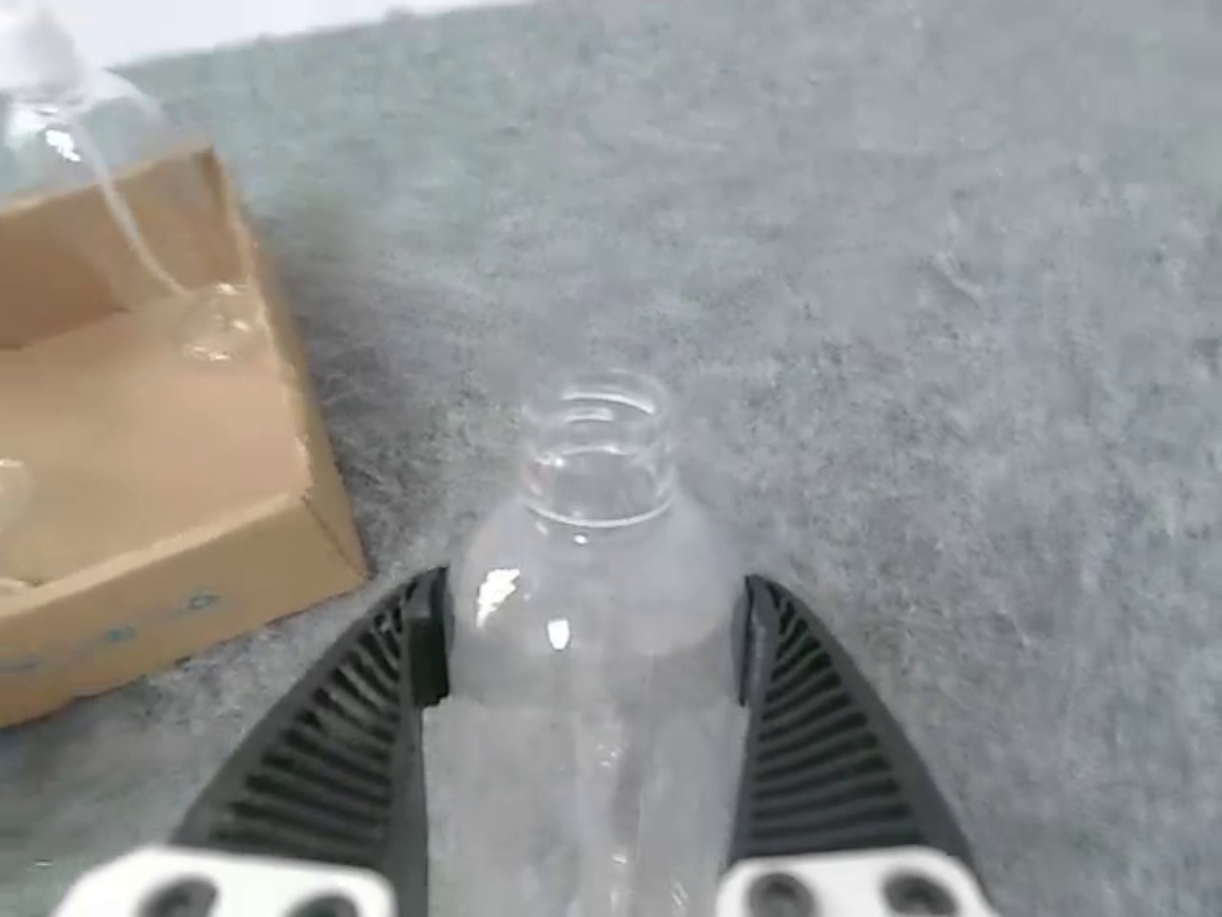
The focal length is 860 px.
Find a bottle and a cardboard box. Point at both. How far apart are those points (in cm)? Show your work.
Bottle: at (583, 581), depth ≈ 12.9 cm
Cardboard box: at (121, 444), depth ≈ 30.6 cm
Difference in the image plane ≈ 17.4 cm
Depth difference = 30.6 - 12.9 = 17.7 cm
Total distance = √(difference in the image plane² + depth difference²) = √(17.4² + 17.7²) = 24.8 cm
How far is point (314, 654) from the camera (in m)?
0.26
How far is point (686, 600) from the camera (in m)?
0.13
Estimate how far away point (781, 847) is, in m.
0.08
